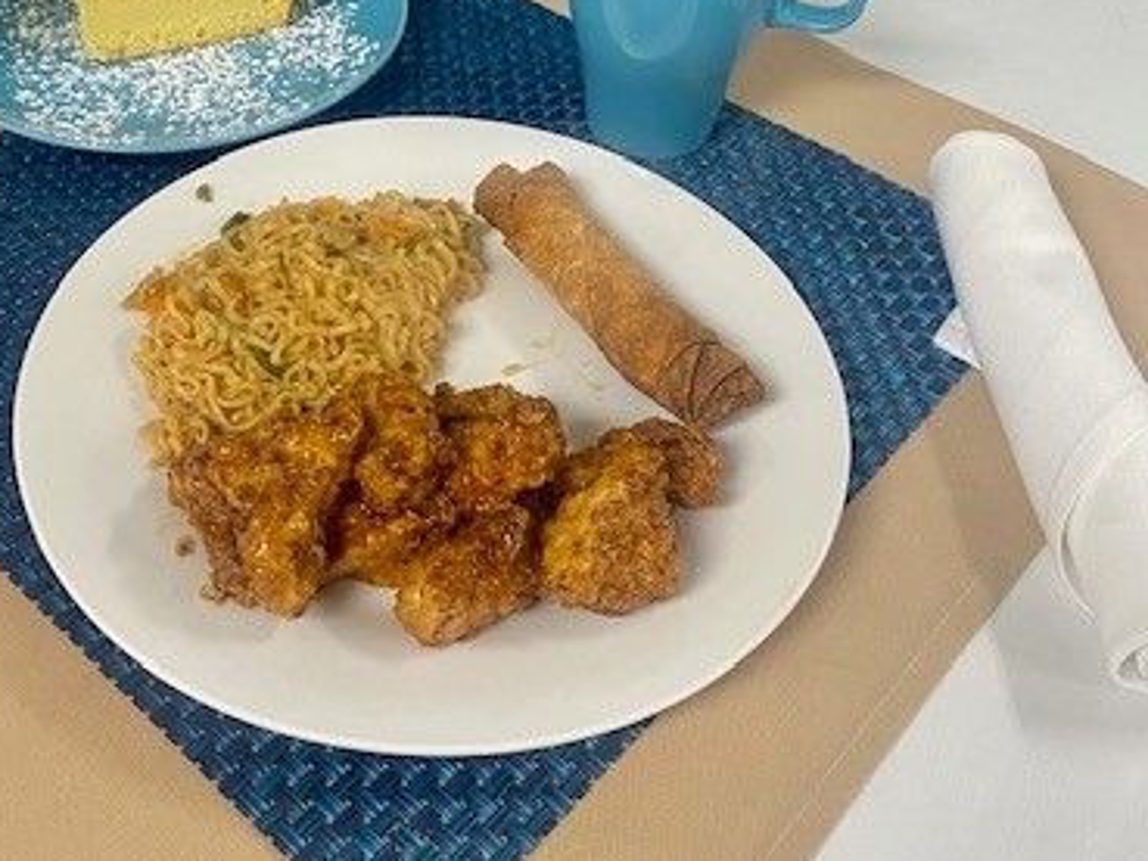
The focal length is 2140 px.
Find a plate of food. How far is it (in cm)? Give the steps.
Pixel: (430, 436)
Endpoints: (14, 418), (847, 461)
Apparent size = sqrt((847 - 14)^2 + (461 - 418)^2) = 834 px
Real size: about 27.2 cm
Distance from the camera = focal length * real size / apparent size = 2140 * 27.2 / 834 = 69.8 cm
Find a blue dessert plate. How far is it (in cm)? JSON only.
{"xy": [163, 91], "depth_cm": 86.1}
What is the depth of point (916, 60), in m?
0.911
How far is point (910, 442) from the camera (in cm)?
73.2
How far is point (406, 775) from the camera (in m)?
0.642
